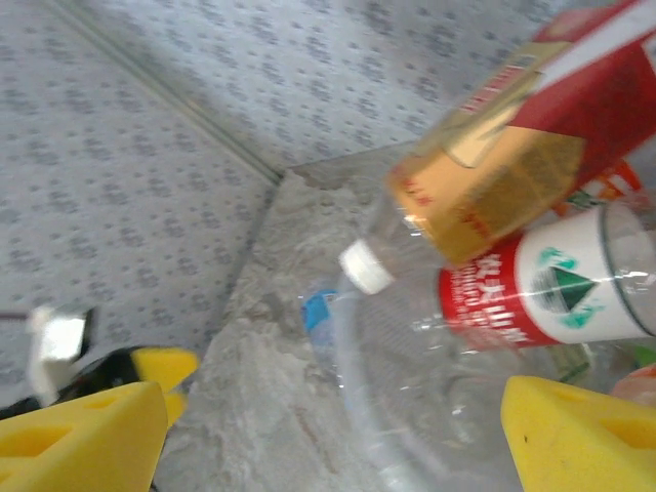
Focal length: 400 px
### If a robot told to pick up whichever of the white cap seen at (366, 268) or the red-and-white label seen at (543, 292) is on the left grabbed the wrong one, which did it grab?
The red-and-white label.

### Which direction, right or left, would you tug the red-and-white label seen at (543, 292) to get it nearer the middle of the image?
Left.

